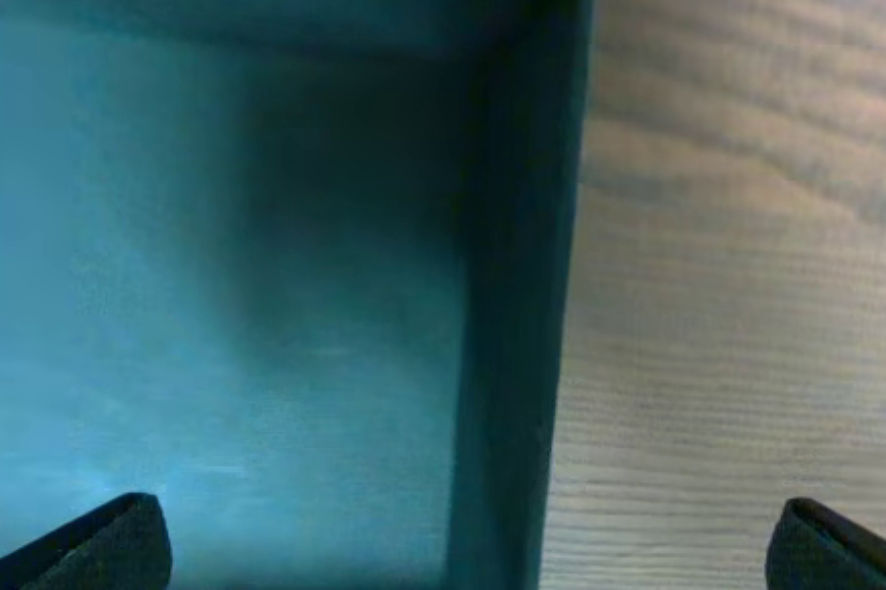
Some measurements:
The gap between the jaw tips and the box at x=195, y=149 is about 11.7 cm.
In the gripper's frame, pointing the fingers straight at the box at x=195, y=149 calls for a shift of 6.5 cm to the left and 3.4 cm up.
